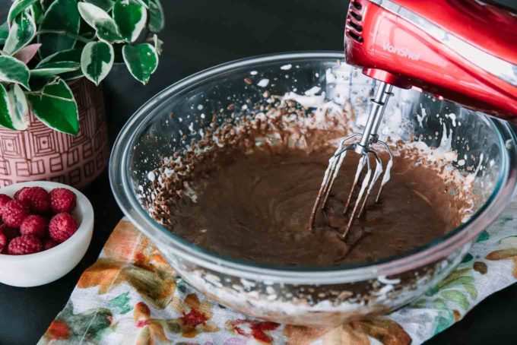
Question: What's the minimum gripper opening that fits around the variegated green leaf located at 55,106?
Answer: 2.8 centimeters

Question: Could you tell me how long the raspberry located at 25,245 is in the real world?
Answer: 2.1 centimeters

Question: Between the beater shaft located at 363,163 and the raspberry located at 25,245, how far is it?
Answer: 22.9 centimeters

